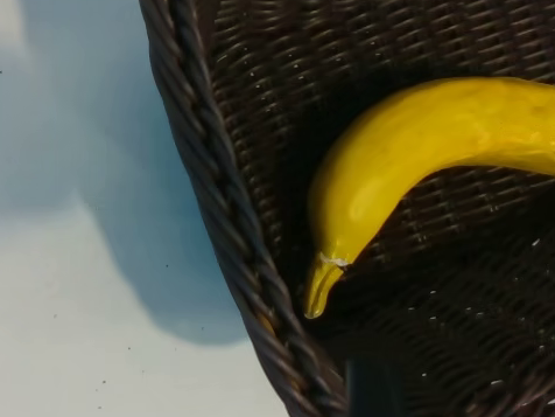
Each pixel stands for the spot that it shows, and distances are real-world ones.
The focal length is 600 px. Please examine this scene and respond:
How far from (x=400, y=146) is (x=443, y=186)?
0.063 m

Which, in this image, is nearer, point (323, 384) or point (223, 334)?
point (323, 384)

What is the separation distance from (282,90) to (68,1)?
4.43 inches

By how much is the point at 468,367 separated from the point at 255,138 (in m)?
0.139

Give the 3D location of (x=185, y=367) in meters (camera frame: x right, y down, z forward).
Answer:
(-0.044, 0.076, 0.290)

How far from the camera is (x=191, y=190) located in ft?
0.985

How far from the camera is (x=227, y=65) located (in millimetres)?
293

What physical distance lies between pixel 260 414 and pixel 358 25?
20.2cm

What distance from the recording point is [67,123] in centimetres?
28.4

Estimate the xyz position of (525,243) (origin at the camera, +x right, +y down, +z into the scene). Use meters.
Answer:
(0.129, 0.018, 0.322)

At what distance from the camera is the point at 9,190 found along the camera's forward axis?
0.894 feet

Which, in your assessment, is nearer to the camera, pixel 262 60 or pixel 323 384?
pixel 323 384

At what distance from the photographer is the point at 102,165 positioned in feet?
0.943

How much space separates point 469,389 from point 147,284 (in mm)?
149

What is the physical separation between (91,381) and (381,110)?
0.597ft

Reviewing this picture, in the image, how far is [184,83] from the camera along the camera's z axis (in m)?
0.197

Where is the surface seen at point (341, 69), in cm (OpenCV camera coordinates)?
(3.2, -7.1, 30.9)

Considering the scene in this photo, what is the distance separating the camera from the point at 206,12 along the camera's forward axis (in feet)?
0.827

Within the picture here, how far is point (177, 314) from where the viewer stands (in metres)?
0.292

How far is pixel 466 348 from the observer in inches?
10.04
